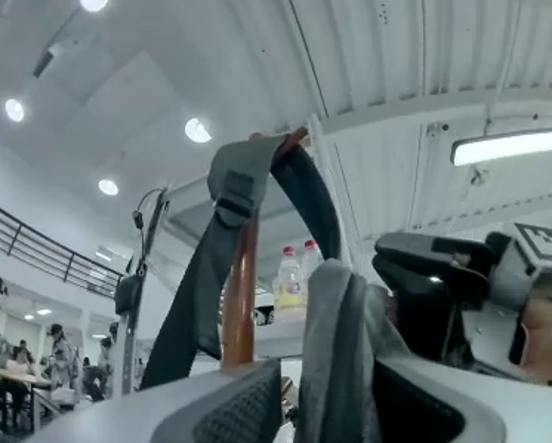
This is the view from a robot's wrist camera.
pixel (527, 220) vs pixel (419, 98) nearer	pixel (419, 98)
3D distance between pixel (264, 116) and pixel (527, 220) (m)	3.84
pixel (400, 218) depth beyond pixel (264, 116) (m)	1.01
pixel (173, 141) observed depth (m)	1.60
